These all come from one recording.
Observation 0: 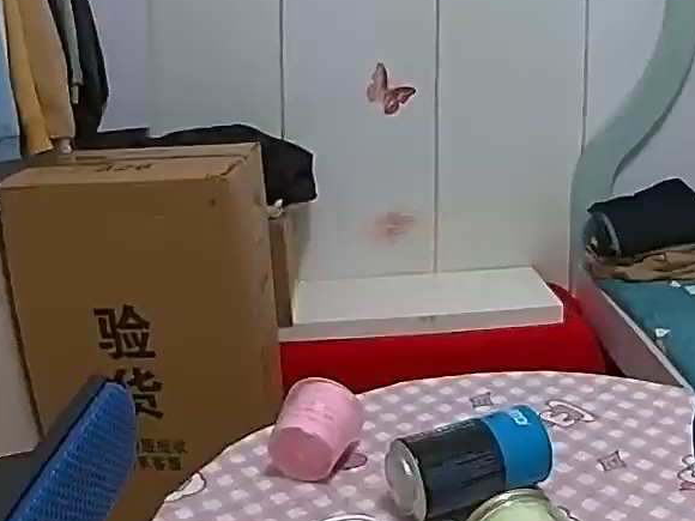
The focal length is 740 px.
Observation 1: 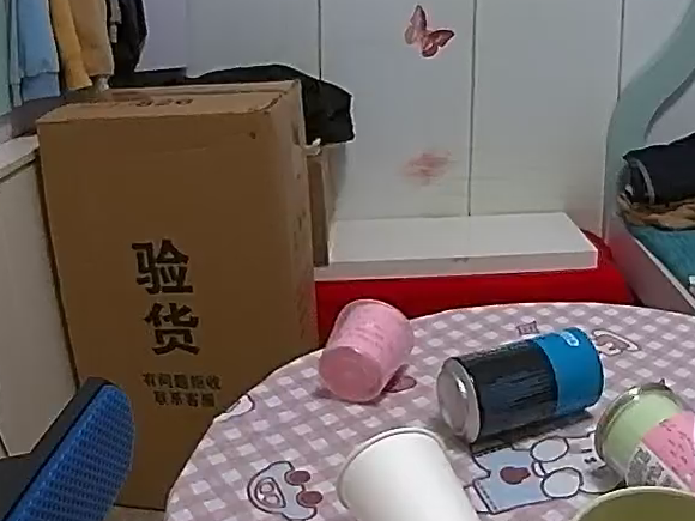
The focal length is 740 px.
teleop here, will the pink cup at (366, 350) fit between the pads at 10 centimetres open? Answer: Yes
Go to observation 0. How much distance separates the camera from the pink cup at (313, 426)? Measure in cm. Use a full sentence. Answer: Looking through the camera, the pink cup at (313, 426) is about 55.2 centimetres away.
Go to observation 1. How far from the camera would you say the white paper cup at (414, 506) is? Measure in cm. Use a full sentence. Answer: The depth of the white paper cup at (414, 506) is 37.7 centimetres.
